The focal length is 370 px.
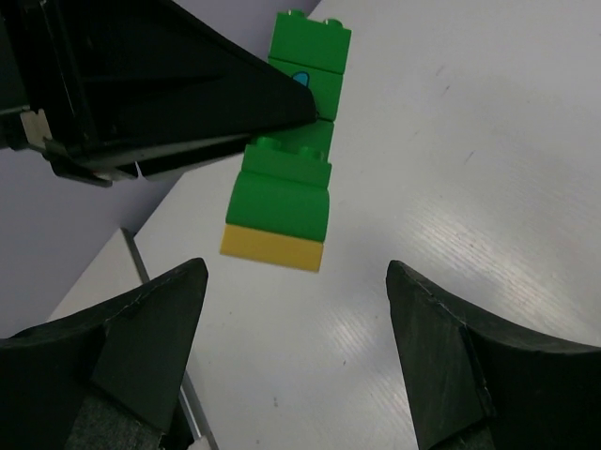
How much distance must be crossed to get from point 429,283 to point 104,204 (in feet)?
2.03

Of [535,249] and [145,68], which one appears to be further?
[535,249]

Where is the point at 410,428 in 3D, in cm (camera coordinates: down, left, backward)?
(15.9, -7.9, -28.1)

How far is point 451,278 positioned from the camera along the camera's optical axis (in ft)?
1.00

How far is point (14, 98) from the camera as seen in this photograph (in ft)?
0.35

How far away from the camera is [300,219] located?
120 millimetres

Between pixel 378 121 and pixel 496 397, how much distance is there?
376 mm

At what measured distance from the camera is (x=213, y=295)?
45.6cm

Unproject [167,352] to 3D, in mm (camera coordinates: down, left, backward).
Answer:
(39, 42, -111)

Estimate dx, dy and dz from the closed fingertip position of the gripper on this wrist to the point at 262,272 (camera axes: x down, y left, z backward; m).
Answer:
(0.038, 0.047, -0.275)

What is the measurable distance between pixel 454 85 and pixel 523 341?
0.35 meters

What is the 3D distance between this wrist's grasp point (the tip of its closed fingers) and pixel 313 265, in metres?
0.03

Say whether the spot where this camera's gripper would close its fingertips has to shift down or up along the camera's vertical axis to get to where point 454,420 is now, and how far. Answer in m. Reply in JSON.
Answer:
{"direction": "down", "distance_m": 0.024}

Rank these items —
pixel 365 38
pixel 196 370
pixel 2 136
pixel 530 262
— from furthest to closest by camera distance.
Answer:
pixel 365 38
pixel 196 370
pixel 530 262
pixel 2 136

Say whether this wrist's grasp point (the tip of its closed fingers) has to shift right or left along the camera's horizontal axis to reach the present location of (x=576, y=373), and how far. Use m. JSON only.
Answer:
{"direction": "right", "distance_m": 0.039}

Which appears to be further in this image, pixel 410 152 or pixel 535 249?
pixel 410 152

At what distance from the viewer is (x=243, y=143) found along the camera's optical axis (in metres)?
0.14

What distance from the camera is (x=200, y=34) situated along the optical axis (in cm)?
12.8

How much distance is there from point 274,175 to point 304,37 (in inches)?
2.41

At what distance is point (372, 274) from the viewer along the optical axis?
0.35 meters

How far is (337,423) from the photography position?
1.034 ft

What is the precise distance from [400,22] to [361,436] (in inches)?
17.62

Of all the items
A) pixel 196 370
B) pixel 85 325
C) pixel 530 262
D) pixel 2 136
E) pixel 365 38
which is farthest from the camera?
pixel 365 38

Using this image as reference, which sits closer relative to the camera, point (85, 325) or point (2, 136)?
point (85, 325)

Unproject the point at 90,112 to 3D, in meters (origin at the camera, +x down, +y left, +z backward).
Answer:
(-0.034, 0.066, -0.112)

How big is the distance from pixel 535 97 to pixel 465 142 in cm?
6.7

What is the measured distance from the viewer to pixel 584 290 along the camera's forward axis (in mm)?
251
